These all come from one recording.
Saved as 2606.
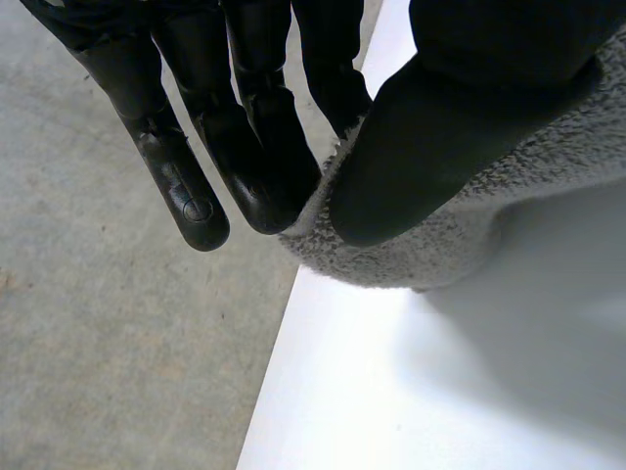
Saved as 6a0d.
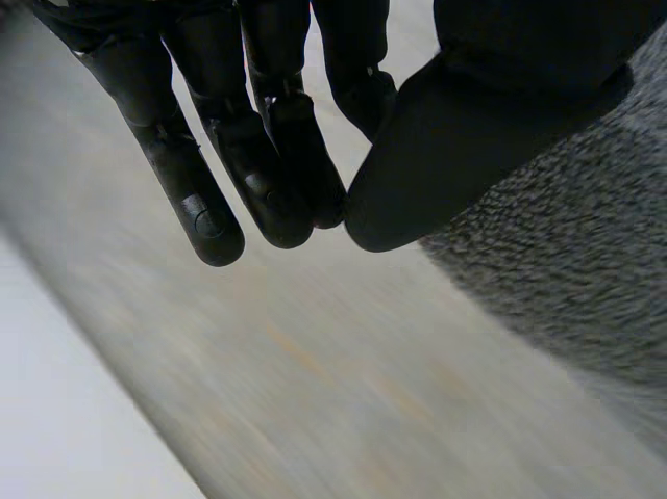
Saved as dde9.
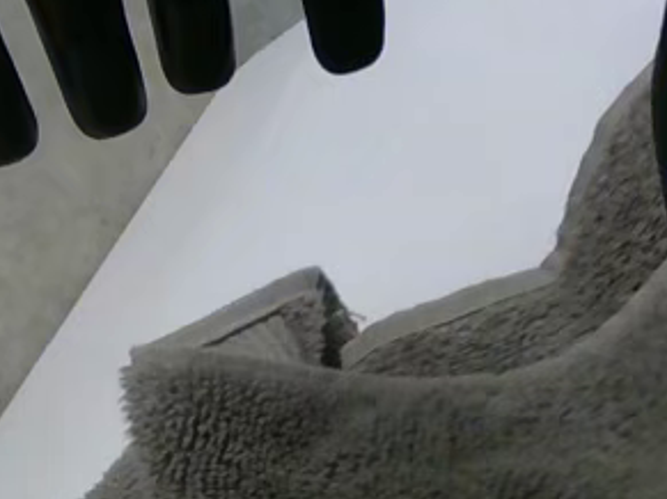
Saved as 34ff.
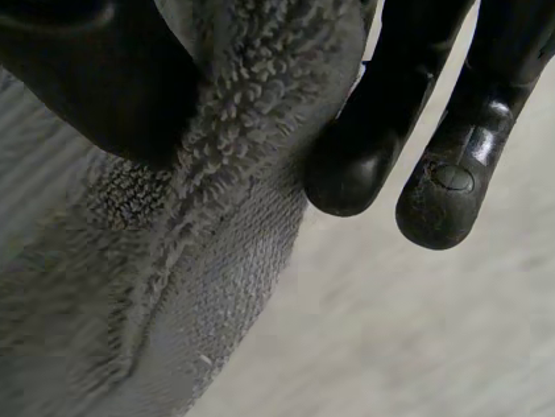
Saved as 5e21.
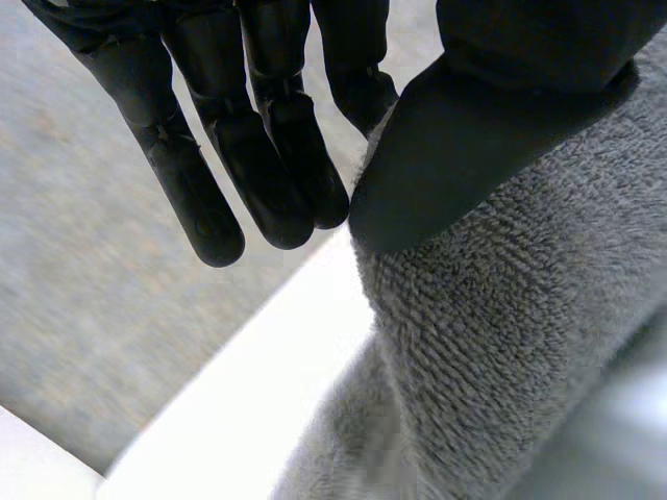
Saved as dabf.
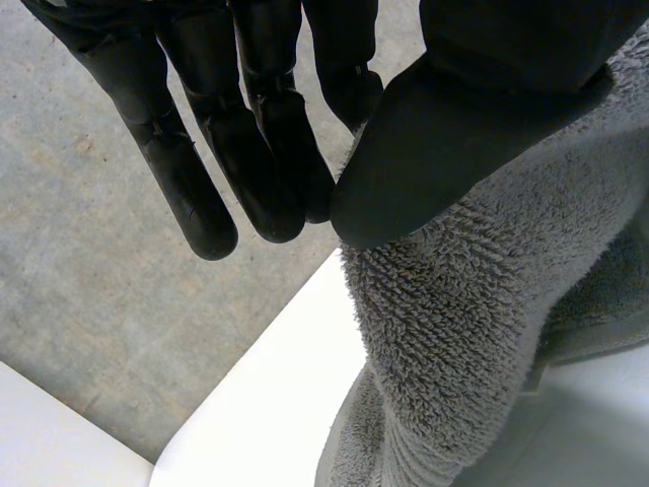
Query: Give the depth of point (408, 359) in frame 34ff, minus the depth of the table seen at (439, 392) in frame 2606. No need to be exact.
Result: 21 cm
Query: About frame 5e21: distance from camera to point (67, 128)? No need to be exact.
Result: 58 cm
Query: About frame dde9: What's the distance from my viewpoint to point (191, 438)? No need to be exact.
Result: 20 cm
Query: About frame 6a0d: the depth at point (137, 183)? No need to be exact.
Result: 76 cm
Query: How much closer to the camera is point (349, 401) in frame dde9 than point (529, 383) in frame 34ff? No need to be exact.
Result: 29 cm
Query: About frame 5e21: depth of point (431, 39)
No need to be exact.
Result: 74 cm
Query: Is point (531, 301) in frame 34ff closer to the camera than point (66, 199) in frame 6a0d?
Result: yes
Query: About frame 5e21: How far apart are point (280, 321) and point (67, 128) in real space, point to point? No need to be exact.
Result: 41 cm
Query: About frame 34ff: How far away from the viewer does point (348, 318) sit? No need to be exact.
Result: 49 cm
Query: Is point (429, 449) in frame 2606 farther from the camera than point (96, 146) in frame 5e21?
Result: no
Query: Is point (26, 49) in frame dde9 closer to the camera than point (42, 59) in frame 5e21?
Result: no
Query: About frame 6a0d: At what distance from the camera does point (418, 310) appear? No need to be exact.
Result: 54 cm
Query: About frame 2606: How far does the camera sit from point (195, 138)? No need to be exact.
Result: 65 cm
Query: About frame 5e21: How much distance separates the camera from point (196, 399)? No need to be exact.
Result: 56 cm
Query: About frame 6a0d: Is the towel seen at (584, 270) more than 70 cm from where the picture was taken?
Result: no
